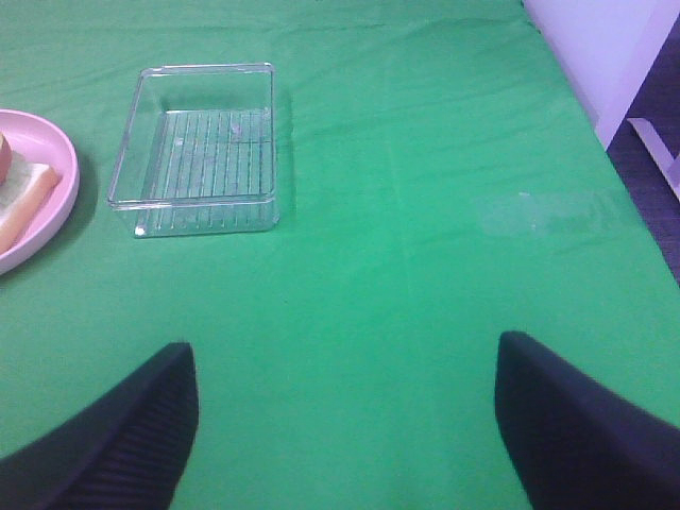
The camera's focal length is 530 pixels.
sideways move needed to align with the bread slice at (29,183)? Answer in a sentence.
Taken left-right from the claw, the bread slice at (29,183) is located 26.2 cm left.
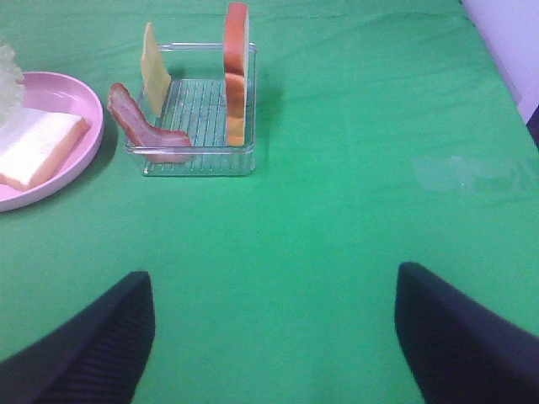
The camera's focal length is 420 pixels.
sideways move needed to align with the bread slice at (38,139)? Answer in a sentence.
Taken left-right from the claw, the bread slice at (38,139) is located 24.3 cm left.
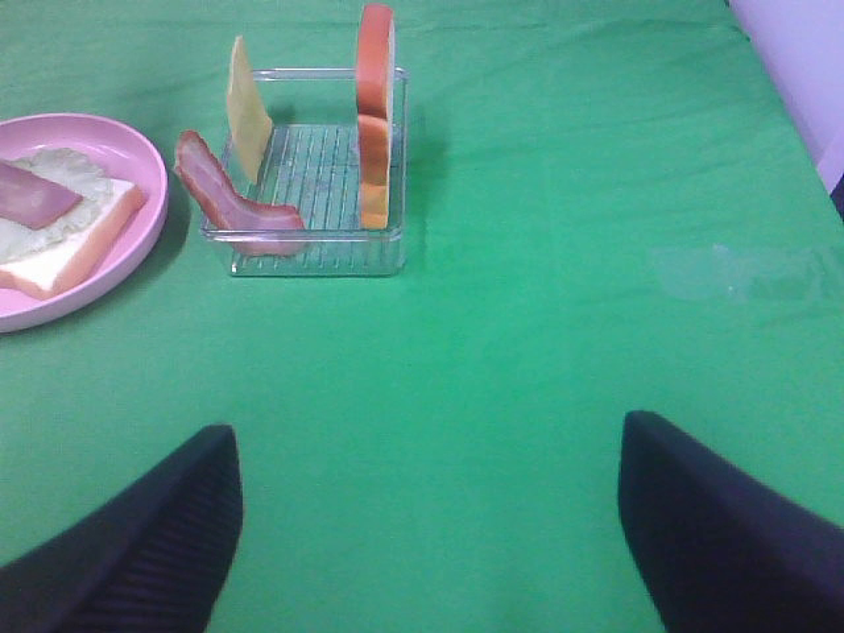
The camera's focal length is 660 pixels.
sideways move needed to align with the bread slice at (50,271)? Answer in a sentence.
Taken left-right from the claw, the bread slice at (50,271) is located 23.7 cm left.
